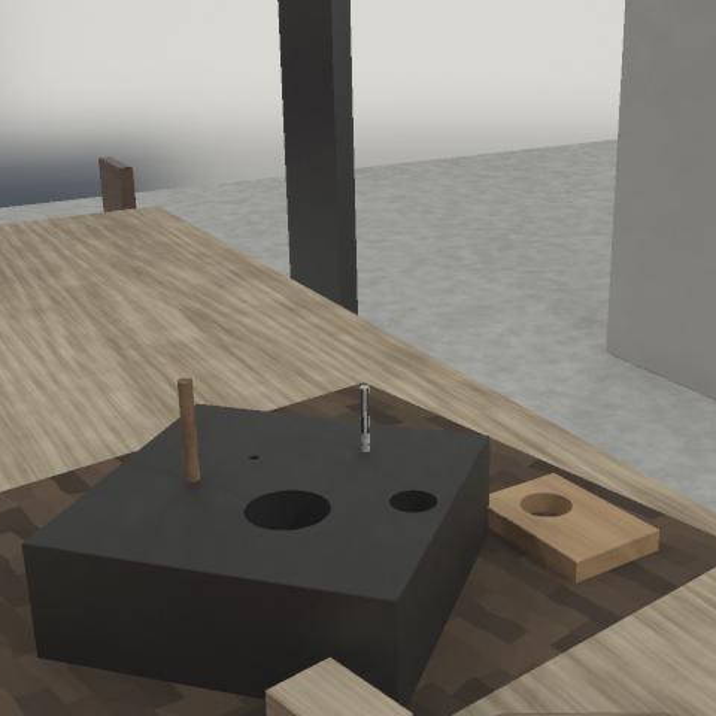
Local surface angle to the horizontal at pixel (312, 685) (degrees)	0
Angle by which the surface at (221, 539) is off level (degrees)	0
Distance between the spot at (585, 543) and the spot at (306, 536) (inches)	6.6
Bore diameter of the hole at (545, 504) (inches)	1.2
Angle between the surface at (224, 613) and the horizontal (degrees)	90
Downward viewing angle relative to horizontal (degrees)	20
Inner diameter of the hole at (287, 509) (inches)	1.6
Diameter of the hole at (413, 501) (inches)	0.9
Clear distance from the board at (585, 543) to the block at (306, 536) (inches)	0.2
